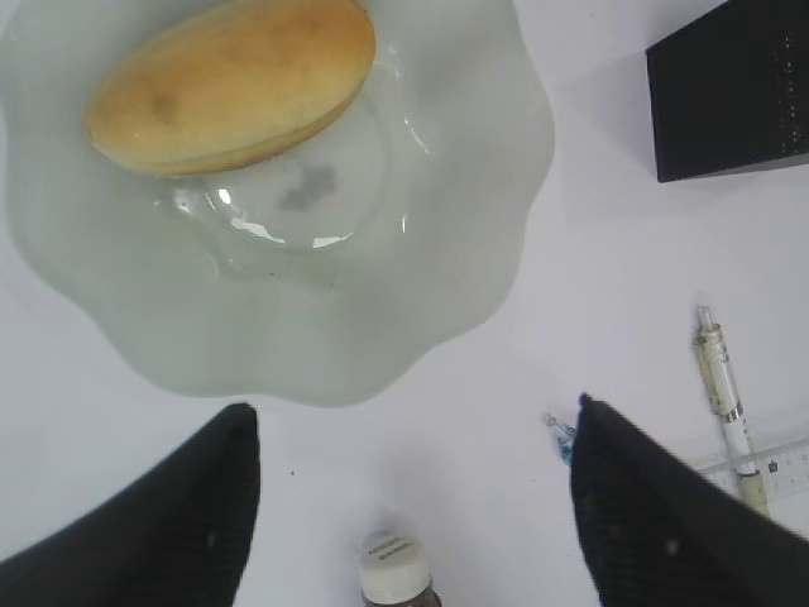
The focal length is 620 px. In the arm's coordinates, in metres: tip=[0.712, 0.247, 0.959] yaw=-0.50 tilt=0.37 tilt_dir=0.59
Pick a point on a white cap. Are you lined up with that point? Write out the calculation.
White cap: pixel (395, 569)
Going straight down, the gripper lands at: (348, 333)
Error right in the picture ≈ 0.020 m
Error up in the picture ≈ -0.103 m
Picture right, in the arm's axes = (cos(yaw), sin(yaw)) = (cos(-0.50), sin(-0.50)) = (0.878, -0.479)
Picture up, in the arm's axes = (-sin(yaw), cos(yaw)) = (0.479, 0.878)
Move = error right × picture right + error up × picture up = 0.020 × (0.878, -0.479) + (-0.103) × (0.479, 0.878) = (-0.032, -0.100) m
Goal = tip + move = (0.712, 0.247) + (-0.032, -0.100) = (0.680, 0.147) m
Distance to move = √((-0.032)² + (-0.100)²) = 0.105 m
Lined up (within 0.02 m)? 0.105 ≥ 0.02, so no
